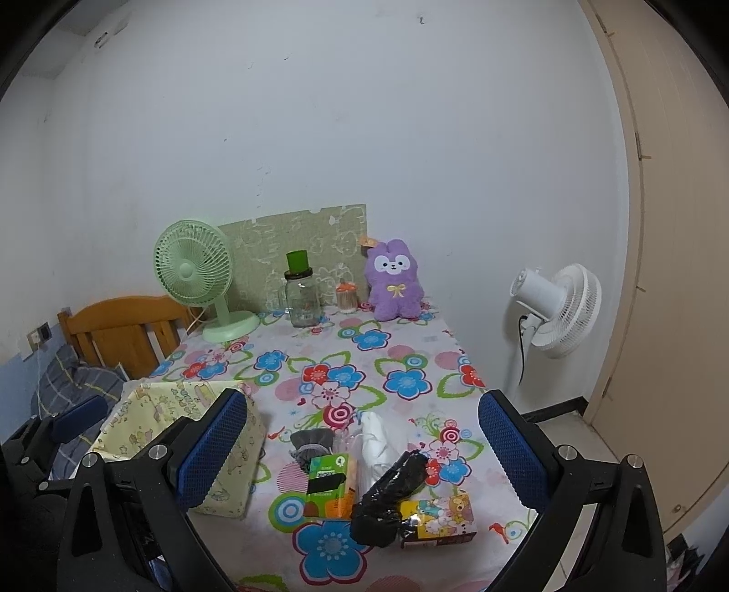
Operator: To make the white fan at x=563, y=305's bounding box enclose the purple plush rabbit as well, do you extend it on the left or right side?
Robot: Left
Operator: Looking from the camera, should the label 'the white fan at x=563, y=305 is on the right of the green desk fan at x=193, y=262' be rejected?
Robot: No
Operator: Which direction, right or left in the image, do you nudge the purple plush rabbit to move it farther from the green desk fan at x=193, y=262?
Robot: Right
